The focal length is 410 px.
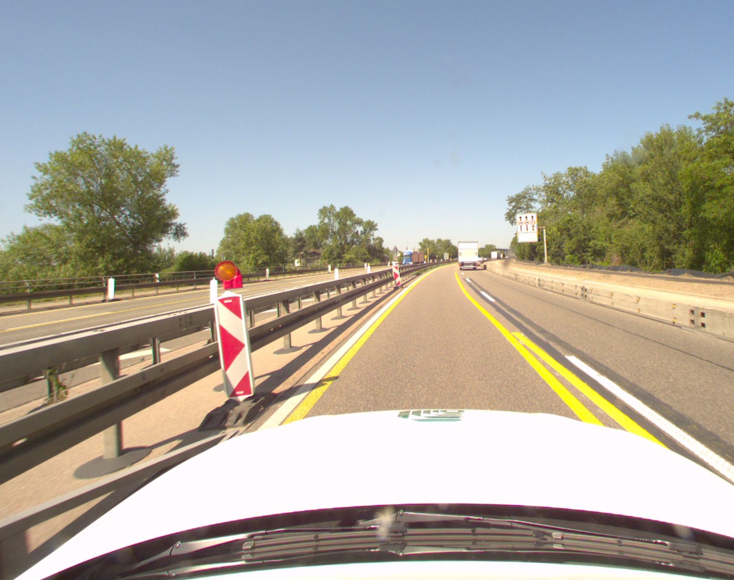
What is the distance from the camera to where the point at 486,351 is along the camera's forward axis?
6.42 m

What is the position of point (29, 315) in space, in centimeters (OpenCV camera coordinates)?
(-1296, 90, 1839)

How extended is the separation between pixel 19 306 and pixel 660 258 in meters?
38.9

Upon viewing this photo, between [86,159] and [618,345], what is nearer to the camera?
[618,345]

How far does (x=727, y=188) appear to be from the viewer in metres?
16.7

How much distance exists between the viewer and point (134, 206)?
115 feet

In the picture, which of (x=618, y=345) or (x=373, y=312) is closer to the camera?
(x=618, y=345)

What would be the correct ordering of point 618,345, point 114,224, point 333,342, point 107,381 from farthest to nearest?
point 114,224 → point 333,342 → point 618,345 → point 107,381

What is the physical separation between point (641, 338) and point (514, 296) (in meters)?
8.22

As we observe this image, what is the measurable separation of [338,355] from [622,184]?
262ft

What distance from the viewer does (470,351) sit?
6.53 metres

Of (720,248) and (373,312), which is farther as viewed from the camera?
(720,248)

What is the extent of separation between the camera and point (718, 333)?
6.64 metres

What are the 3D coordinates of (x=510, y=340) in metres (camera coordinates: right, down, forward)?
(2.63, 0.89, 7.18)

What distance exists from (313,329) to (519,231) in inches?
2145

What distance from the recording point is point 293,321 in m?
7.13

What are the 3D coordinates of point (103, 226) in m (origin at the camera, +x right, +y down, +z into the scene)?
(-21.05, -5.33, 36.85)

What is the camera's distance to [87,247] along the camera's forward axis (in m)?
33.0

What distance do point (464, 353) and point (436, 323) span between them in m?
2.81

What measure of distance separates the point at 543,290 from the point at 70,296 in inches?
879

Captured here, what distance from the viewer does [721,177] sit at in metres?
17.7

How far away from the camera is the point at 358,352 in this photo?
682 cm

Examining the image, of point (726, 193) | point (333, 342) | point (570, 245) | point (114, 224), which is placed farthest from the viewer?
point (570, 245)
